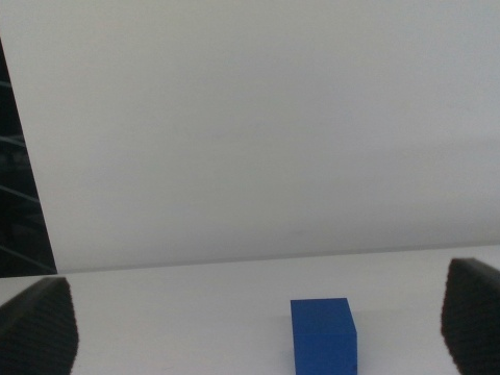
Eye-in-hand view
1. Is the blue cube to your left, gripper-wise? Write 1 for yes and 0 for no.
0
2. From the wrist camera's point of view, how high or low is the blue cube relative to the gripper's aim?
16.3cm down
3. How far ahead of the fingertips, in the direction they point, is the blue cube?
20.8cm
